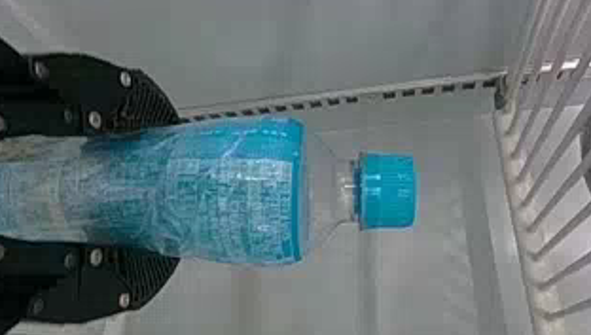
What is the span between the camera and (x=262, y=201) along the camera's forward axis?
0.13m

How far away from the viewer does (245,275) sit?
0.32m

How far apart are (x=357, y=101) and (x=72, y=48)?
0.20 m

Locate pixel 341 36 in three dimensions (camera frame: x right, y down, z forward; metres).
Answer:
(0.030, -0.083, 0.264)

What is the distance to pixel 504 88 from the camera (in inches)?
11.10

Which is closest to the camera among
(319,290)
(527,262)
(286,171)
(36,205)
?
(286,171)

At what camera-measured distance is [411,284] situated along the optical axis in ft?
0.94

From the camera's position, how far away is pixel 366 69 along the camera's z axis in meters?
0.29

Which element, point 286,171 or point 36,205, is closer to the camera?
point 286,171

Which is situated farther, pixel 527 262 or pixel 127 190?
pixel 527 262

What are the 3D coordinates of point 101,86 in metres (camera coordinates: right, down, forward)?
(-0.066, -0.028, 0.143)

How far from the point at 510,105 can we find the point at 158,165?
9.17 inches

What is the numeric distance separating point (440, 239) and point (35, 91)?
0.855 feet

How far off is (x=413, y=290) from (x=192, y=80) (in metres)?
0.22

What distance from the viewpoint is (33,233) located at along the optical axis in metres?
0.16

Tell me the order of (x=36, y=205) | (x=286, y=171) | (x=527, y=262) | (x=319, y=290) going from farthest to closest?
(x=319, y=290) → (x=527, y=262) → (x=36, y=205) → (x=286, y=171)

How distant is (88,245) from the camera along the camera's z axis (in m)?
0.13

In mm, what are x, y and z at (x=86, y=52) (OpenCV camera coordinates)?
(-139, -77, 279)

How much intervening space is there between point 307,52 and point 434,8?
0.272ft

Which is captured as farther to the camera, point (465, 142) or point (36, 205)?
point (465, 142)

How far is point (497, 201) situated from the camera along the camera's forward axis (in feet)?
0.96

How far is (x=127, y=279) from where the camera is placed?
0.476 ft

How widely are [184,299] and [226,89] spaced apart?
167 millimetres
